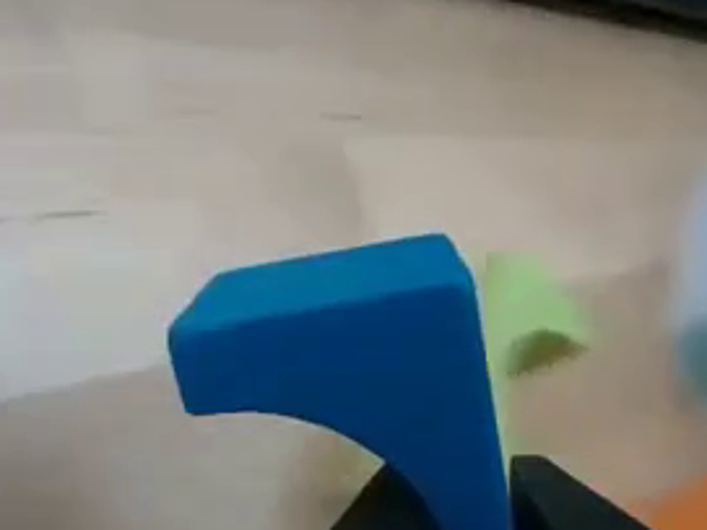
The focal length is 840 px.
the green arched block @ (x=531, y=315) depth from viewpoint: 0.174 metres
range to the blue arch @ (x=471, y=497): 0.079 metres
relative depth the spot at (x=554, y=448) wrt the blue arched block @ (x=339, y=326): 0.135 metres
